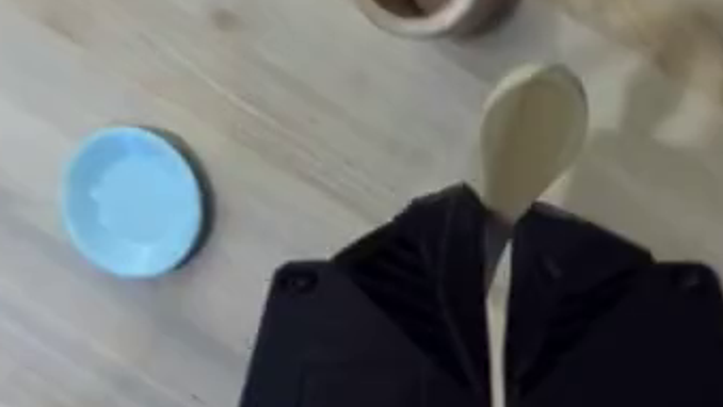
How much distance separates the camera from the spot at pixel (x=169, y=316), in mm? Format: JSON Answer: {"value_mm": 444}
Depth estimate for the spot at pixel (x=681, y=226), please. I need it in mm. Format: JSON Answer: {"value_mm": 345}
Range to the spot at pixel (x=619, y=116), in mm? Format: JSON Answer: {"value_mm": 345}
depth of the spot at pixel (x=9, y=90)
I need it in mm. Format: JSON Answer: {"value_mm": 448}
